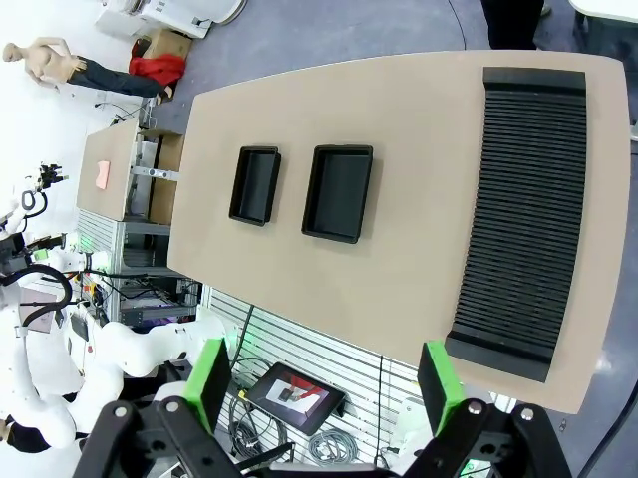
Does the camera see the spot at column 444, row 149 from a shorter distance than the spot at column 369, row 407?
yep
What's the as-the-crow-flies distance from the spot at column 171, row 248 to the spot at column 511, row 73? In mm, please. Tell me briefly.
That's roughly 1065 millimeters.
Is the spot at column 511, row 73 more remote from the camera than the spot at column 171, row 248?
nope
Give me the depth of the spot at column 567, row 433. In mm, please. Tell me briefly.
About 1079 millimeters.
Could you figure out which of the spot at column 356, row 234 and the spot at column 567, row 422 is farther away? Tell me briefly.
I'd go with the spot at column 567, row 422.
